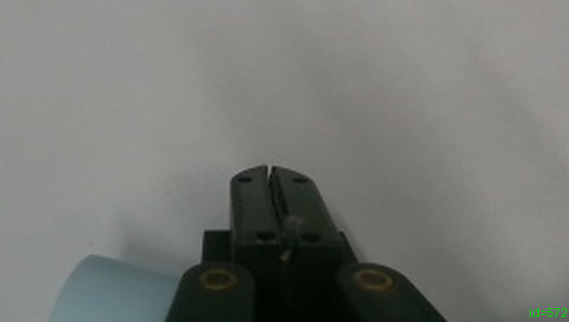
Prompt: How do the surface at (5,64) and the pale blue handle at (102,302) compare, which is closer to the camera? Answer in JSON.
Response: {"value": "pale blue handle at (102,302)"}

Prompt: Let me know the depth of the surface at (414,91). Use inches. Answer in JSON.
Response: {"value_in": 5.2}

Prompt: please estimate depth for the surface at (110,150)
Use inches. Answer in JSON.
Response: {"value_in": 4.8}

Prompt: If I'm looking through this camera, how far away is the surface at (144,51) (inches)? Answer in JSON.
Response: {"value_in": 5.2}

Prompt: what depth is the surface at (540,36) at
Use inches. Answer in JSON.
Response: {"value_in": 5.5}

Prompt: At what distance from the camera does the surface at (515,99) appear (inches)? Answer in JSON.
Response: {"value_in": 5.3}

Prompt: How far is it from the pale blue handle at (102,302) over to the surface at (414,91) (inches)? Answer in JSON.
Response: {"value_in": 3.8}

